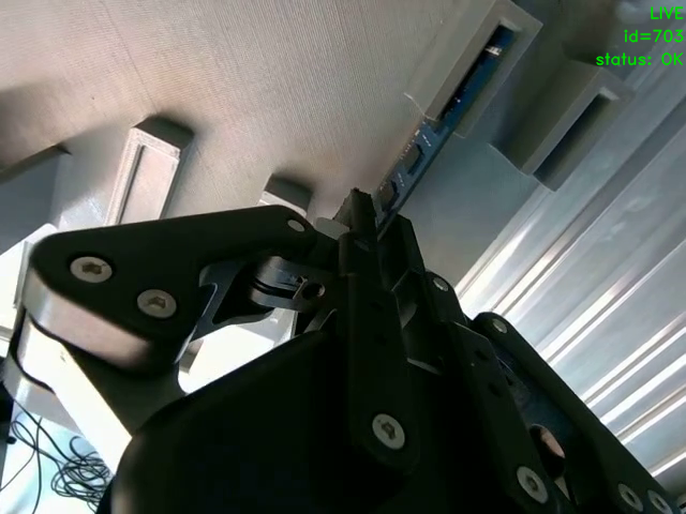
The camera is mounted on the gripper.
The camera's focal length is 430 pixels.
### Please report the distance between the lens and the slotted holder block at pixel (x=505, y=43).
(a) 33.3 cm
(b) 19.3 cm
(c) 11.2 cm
c

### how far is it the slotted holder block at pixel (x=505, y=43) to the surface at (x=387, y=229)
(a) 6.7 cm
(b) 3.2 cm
a

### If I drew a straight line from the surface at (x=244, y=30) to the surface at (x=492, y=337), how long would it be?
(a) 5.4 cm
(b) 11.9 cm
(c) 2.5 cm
b

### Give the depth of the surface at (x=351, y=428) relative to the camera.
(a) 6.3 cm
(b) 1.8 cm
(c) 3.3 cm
a

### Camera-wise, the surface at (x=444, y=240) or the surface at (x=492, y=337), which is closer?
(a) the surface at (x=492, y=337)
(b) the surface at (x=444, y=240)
a

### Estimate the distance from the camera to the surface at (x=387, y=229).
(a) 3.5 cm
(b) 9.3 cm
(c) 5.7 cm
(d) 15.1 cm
d

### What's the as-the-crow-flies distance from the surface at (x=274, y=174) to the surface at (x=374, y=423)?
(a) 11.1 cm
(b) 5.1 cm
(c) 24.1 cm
a

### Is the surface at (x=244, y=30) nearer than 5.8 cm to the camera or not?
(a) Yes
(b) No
b

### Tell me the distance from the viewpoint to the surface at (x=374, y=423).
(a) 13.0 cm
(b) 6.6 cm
b

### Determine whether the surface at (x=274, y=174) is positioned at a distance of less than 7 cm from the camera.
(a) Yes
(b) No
b

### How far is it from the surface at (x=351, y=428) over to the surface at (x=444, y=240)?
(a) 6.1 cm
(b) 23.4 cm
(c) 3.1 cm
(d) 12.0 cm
d

